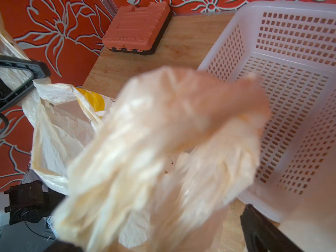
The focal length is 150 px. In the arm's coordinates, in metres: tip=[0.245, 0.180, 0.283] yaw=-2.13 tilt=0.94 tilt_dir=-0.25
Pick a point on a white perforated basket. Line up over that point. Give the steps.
White perforated basket: at (310, 80)
Where the gripper would land: (220, 204)
Gap right in the image: about 0.220 m
Gap up in the image: about 0.233 m
Image right, in the arm's axes = (cos(yaw), sin(yaw)) = (cos(-2.13), sin(-2.13)) = (-0.531, -0.848)
Image up, in the arm's axes = (-sin(yaw), cos(yaw)) = (0.848, -0.531)
Move = gap right * image right + gap up * image up = 0.220 * (-0.531, -0.848) + 0.233 * (0.848, -0.531) = (0.081, -0.310) m
Target = tip + move = (0.245, 0.180) + (0.081, -0.310) = (0.326, -0.130) m
Length of the move = sqrt(0.081^2 + (-0.310)^2) = 0.320 m
Already lined up (within 0.02 m)? 0.320 >= 0.02, so no
